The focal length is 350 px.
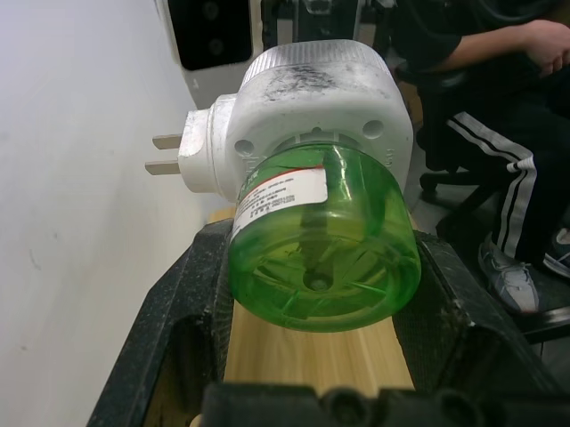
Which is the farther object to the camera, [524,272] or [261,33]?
[524,272]

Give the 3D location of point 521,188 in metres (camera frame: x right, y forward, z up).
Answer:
(0.577, 0.844, 0.055)

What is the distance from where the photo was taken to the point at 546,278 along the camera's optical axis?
0.937 metres

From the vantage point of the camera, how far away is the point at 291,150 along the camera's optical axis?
8.3cm

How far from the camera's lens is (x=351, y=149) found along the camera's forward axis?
8.2cm

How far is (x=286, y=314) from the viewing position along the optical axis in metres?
0.079

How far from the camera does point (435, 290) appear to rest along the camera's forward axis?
0.068 metres

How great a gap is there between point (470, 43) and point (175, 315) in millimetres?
965

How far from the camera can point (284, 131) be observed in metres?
0.090

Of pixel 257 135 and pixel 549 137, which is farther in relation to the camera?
pixel 549 137

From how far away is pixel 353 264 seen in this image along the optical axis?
0.070m

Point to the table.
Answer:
(312, 358)

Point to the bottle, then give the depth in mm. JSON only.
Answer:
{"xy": [324, 240], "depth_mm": 66}

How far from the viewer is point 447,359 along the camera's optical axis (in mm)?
64

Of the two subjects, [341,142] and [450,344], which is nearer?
[450,344]

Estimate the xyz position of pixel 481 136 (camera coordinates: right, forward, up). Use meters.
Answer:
(0.498, 0.879, 0.188)

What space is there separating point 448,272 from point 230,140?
6.1cm

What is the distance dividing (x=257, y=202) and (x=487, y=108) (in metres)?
0.970

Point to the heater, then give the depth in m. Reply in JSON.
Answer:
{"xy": [312, 99], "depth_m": 0.088}
